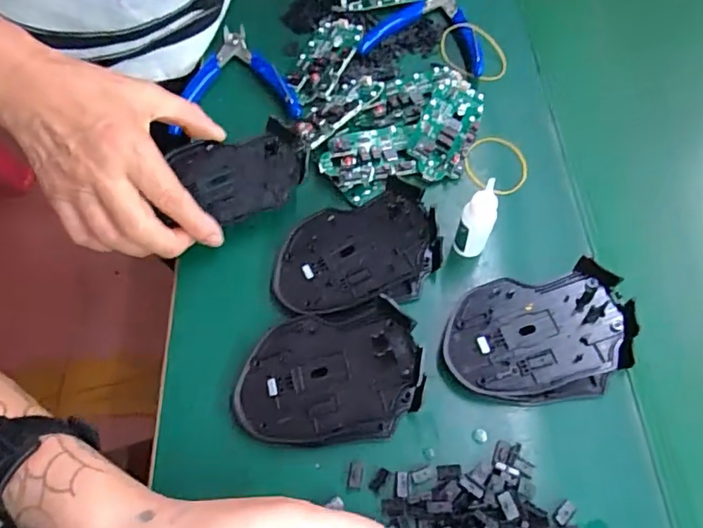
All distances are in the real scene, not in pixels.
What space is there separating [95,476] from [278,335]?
0.13 m

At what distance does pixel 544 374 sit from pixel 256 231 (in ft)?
0.70

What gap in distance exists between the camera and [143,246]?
345 millimetres

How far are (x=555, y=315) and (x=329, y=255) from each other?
0.503 feet

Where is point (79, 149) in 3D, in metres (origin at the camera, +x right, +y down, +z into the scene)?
(-0.167, -0.070, 0.331)

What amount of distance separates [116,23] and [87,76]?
10.4 centimetres

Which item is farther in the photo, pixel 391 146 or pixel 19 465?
pixel 391 146

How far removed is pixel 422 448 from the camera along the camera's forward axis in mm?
325

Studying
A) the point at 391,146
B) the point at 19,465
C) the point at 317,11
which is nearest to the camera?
the point at 19,465

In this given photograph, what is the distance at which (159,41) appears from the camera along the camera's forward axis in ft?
1.49

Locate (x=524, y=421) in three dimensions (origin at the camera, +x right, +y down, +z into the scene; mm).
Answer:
(106, 97, 330)

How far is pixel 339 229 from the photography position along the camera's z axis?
0.37 metres

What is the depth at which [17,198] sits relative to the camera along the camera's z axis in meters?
1.26

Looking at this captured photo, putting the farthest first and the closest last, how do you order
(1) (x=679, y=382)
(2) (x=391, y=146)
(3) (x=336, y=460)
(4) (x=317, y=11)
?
1. (4) (x=317, y=11)
2. (2) (x=391, y=146)
3. (1) (x=679, y=382)
4. (3) (x=336, y=460)

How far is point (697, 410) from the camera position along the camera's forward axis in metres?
0.35

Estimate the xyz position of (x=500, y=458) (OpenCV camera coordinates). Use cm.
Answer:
(8.8, 11.4, 31.7)

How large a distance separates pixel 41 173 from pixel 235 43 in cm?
21.6

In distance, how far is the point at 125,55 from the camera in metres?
0.46

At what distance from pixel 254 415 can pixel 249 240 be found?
12.1cm

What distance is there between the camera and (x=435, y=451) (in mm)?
324

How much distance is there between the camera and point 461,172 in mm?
411

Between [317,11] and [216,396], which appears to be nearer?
[216,396]

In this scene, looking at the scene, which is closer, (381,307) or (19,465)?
(19,465)
